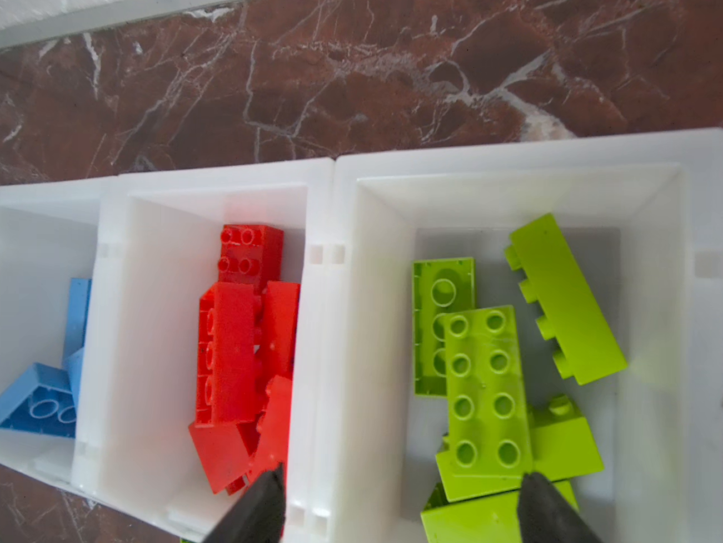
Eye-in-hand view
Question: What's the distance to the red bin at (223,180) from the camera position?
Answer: 16.6cm

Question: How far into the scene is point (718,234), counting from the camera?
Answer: 9.2cm

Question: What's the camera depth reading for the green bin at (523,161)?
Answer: 11.3cm

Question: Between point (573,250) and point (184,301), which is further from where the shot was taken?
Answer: point (184,301)

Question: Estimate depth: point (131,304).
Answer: 19.0cm

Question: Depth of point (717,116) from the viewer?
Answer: 15.3cm

